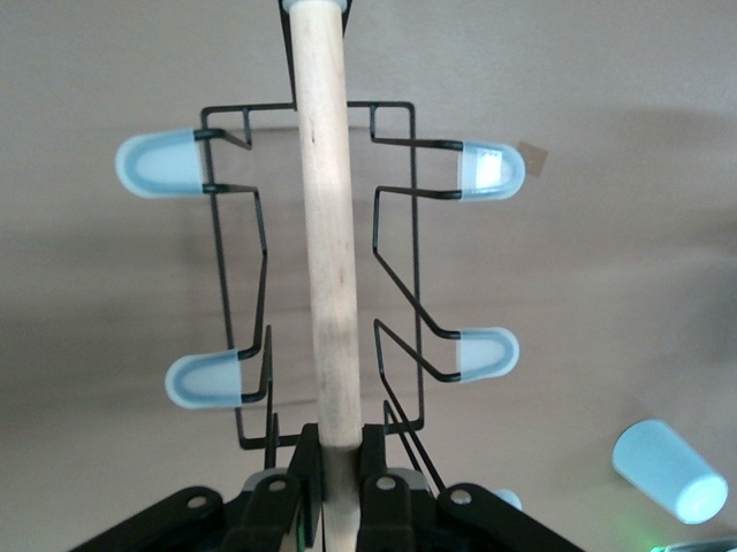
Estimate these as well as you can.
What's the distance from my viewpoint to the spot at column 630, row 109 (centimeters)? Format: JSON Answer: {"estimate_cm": 39.2}
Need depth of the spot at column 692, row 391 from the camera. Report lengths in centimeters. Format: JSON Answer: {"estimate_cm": 50.5}
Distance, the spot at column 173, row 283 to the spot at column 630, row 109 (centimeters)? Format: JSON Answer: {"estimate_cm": 42.0}
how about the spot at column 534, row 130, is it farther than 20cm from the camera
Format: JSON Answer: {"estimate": true}
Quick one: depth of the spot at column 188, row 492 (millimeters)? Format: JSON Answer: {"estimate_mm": 111}
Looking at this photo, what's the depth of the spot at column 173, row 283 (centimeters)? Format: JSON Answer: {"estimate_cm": 36.0}
